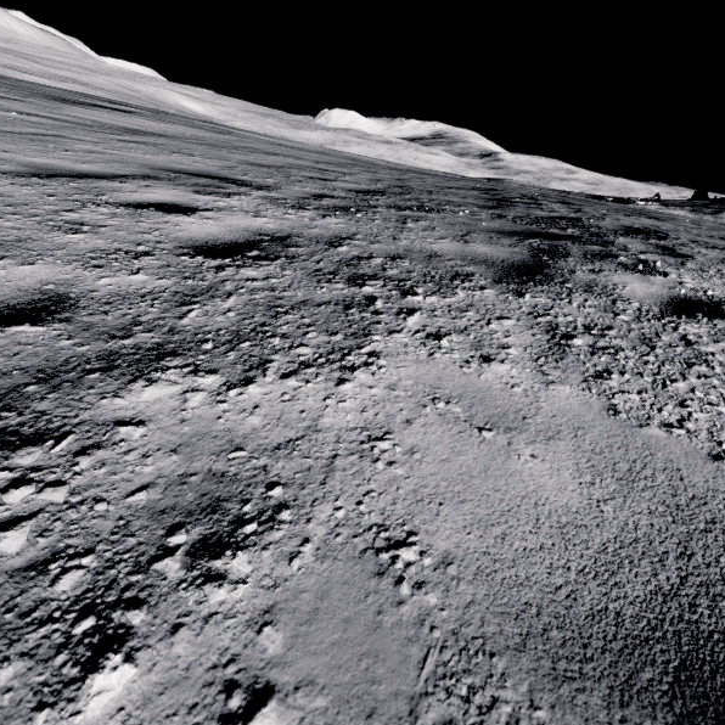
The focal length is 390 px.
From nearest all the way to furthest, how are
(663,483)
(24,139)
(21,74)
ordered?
(663,483) → (24,139) → (21,74)

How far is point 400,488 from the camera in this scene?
1131 mm

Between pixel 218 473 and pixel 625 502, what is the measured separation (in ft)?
4.04

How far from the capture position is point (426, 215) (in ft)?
15.8

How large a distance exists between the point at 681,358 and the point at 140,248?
10.5 ft

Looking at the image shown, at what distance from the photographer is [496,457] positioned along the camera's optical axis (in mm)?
1287

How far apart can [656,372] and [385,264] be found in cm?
175

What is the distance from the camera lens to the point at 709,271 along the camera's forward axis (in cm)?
366

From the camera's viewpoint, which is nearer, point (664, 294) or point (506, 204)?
point (664, 294)

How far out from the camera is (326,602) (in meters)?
0.84

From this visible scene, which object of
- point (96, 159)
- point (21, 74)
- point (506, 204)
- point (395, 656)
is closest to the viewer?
point (395, 656)

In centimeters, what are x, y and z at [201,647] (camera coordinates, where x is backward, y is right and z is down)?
(-73, -31, 55)

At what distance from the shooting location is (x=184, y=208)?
337 cm

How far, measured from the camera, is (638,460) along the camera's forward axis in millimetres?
1370

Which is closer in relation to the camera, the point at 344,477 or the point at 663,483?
the point at 344,477

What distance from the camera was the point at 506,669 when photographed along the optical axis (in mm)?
776

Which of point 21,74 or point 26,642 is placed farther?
point 21,74

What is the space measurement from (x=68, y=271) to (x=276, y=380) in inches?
56.2

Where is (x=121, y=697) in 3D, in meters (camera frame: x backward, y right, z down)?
(-0.65, -0.42, 0.58)

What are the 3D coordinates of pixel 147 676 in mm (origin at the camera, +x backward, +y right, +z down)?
(-678, -386, 565)

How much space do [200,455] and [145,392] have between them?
1.22ft

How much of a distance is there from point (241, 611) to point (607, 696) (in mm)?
755

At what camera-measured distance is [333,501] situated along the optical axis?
106cm
